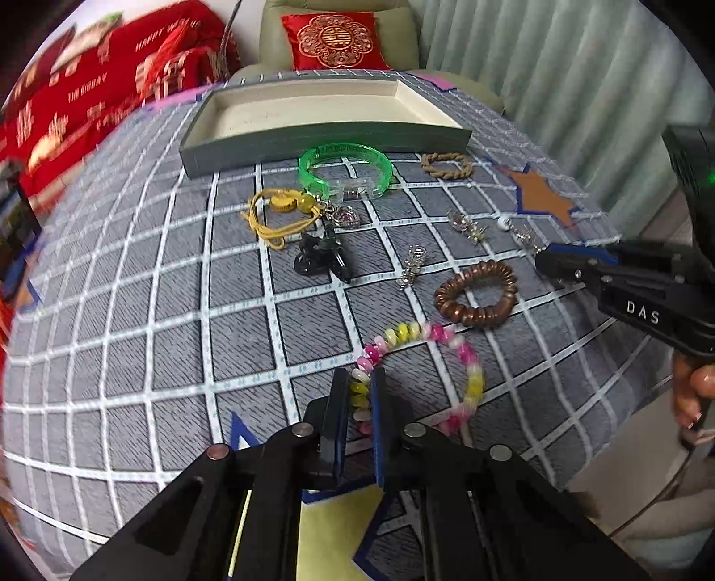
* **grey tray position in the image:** (x=313, y=143)
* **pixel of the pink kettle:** not in the image
